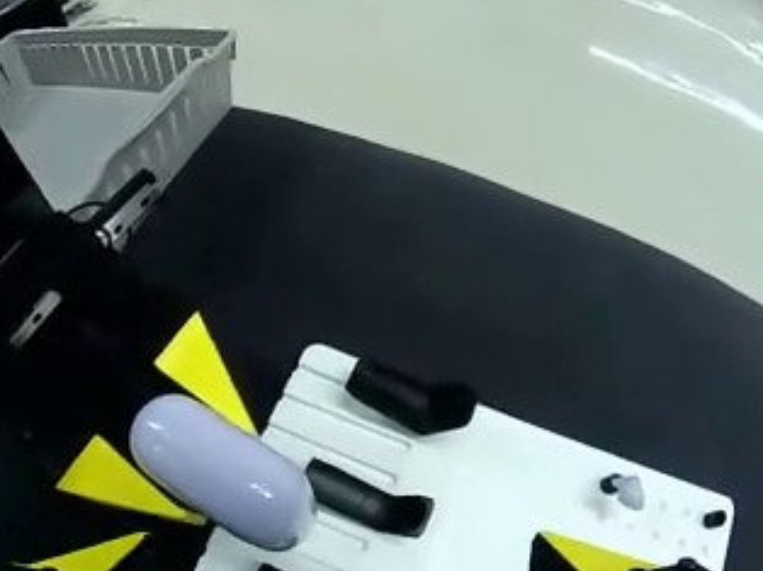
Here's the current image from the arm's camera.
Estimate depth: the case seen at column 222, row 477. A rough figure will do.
11 centimeters
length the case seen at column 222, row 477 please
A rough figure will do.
5 centimeters
